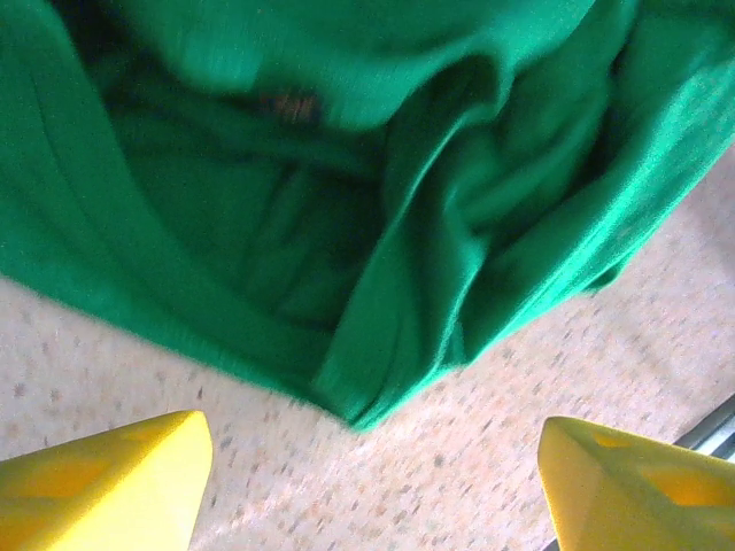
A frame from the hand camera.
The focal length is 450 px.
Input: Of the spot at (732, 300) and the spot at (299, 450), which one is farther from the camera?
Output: The spot at (732, 300).
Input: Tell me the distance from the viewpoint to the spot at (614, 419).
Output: Approximately 23.4 cm.
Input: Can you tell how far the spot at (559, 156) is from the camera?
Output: Approximately 14.7 cm.
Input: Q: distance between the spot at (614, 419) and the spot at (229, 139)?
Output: Approximately 23.1 cm.
